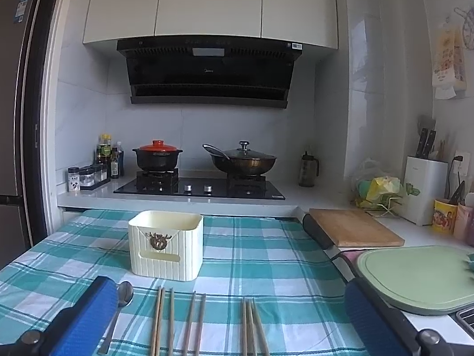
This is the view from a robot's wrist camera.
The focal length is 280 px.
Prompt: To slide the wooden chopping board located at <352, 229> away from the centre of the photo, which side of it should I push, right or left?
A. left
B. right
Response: A

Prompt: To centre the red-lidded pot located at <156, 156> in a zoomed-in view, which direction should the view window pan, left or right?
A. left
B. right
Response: A

